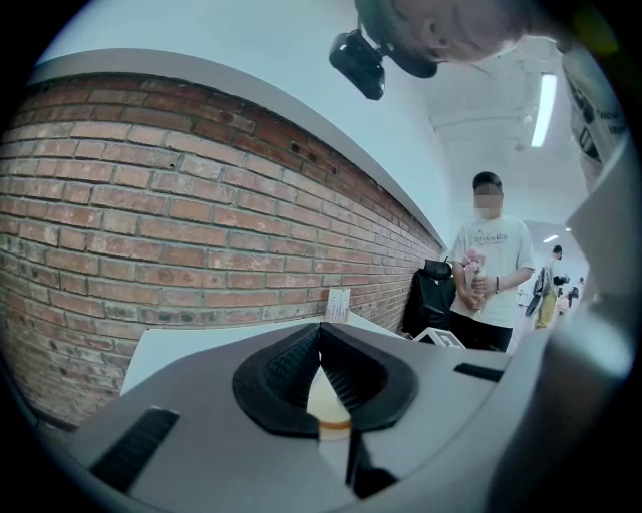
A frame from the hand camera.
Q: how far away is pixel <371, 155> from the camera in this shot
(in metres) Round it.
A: About 0.50 metres.
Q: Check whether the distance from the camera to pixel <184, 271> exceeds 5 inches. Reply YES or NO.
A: YES.
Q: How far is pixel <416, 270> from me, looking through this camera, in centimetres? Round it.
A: About 142 centimetres.
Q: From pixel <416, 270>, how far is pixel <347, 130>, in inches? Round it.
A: About 58 inches.
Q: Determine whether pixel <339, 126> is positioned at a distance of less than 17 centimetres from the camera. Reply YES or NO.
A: NO.
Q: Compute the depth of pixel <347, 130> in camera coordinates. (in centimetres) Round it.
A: About 41 centimetres.
